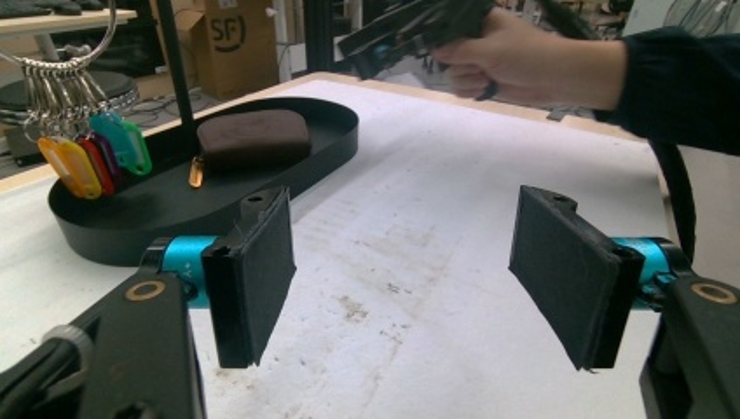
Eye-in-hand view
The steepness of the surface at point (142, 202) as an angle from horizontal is 1°.
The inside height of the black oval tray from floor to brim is 29 millimeters.
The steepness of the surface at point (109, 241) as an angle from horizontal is 89°.
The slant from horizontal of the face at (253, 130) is 4°.
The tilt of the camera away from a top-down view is 57°.
